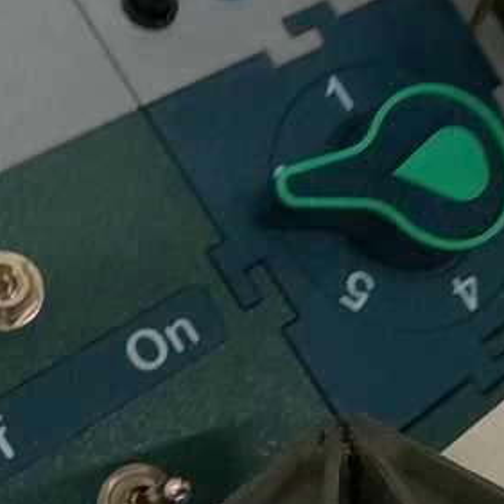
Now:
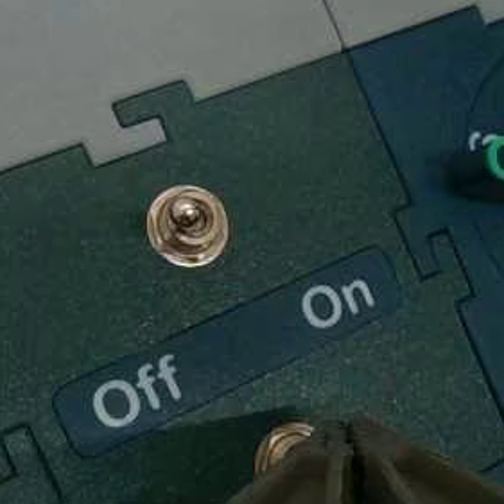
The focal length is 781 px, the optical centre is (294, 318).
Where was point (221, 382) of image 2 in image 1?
[54, 436]
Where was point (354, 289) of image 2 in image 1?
[177, 328]
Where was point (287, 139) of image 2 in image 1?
[94, 196]
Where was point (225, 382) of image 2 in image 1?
[57, 435]
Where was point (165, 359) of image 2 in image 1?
out of view
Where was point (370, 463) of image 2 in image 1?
on the gripper
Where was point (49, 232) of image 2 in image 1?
out of view
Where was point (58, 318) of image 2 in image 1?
out of view
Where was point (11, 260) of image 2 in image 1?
out of view
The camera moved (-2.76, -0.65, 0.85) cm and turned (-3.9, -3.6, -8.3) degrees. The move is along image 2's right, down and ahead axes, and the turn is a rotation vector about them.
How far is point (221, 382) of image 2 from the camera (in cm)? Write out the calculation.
In image 1: (54, 436)
Lens distortion: small
With the camera's turn undone = (54, 436) rotated by (3.9, 3.6, 8.3) degrees = (98, 349)
Parallax in x = 98 − 221 = -123 px
Pixels from centre = 98 − 294 = -196 px
Depth = (focal length × move right − pixels from centre × move ahead) ÷ parallax = (781 × (-2.76) − (-196) × 0.85) ÷ (-123) = (-2155.56 − (-166.6)) ÷ (-123) = -1988.96 ÷ (-123) = 16.2 cm
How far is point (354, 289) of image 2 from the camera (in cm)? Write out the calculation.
In image 1: (177, 328)
Lens distortion: small
With the camera's turn undone = (177, 328) rotated by (3.9, 3.6, 8.3) degrees = (230, 262)
Parallax in x = 230 − 354 = -124 px
Pixels from centre = 230 − 294 = -64 px
Depth = (focal length × move right − pixels from centre × move ahead) ÷ parallax = (781 × (-2.76) − (-64) × 0.85) ÷ (-124) = (-2155.56 − (-54.4)) ÷ (-124) = -2101.16 ÷ (-124) = 16.9 cm
